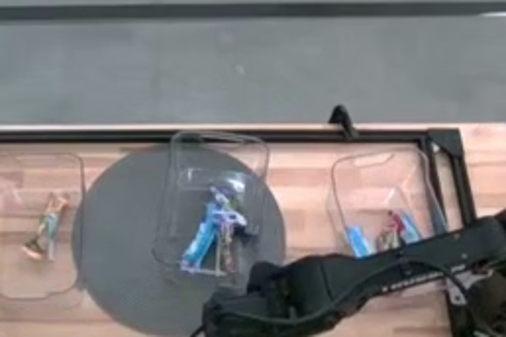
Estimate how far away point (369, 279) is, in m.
0.657
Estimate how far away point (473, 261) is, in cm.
63.4
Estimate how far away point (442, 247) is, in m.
0.647
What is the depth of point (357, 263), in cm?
66.4
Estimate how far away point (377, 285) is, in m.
0.653
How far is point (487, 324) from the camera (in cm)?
88.7
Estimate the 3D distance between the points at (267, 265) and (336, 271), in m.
0.196
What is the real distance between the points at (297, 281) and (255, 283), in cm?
17.4
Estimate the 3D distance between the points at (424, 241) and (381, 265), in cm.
5.1
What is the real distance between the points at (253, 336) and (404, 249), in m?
0.189
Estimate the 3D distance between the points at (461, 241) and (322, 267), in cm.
14.3
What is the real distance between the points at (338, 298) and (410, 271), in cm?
8.0
